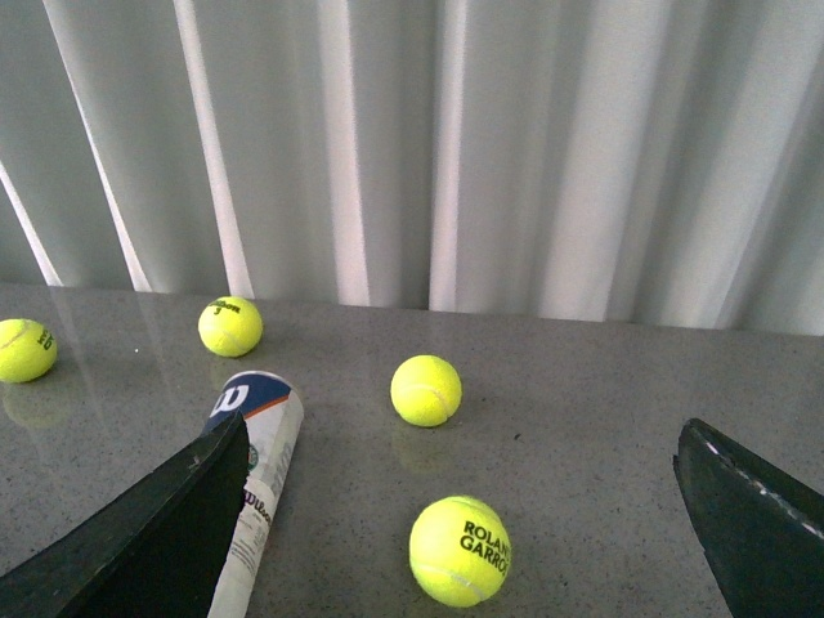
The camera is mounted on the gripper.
Q: The tennis ball at pixel (458, 540) sideways from the fingers: how far?
A: I'd say 2.0 centimetres to the right.
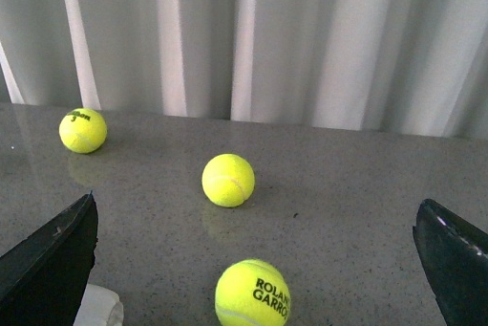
Q: The tennis ball at pixel (251, 296) sideways from the fingers: how far?
A: I'd say 1.8 centimetres to the right.
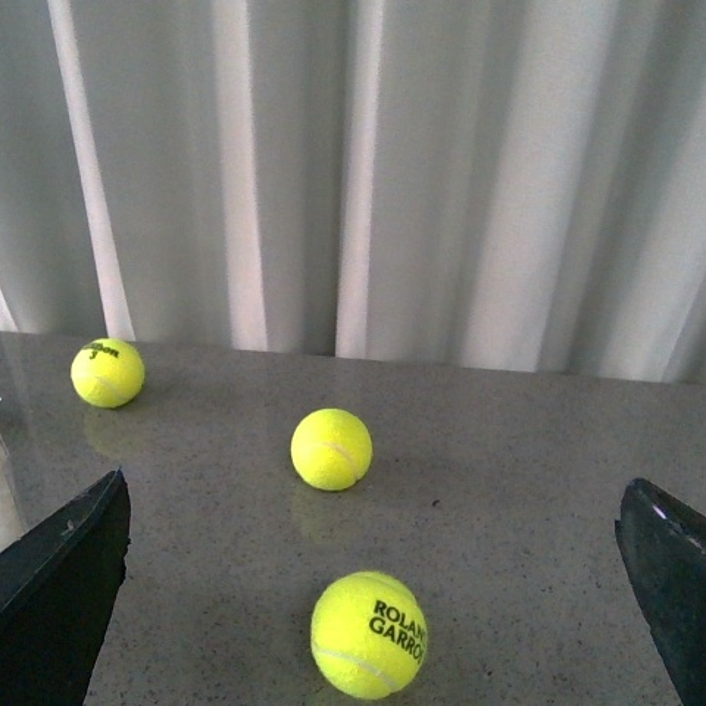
Q: The tennis ball at pixel (366, 628) sideways from the fingers: how far?
A: I'd say 1.8 centimetres to the right.
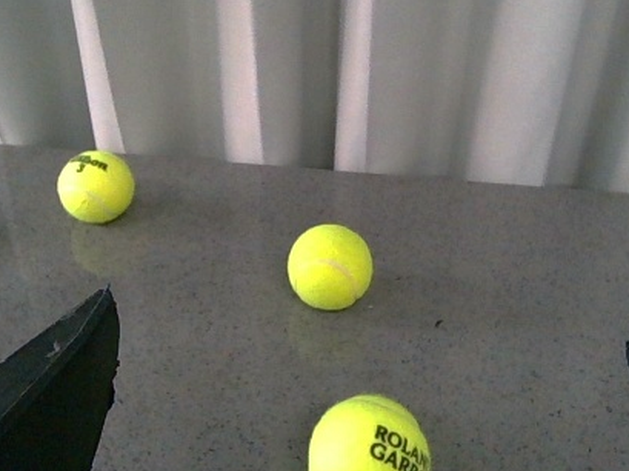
Q: The tennis ball at pixel (369, 451) sideways from the fingers: how far?
A: I'd say 2.0 centimetres to the right.
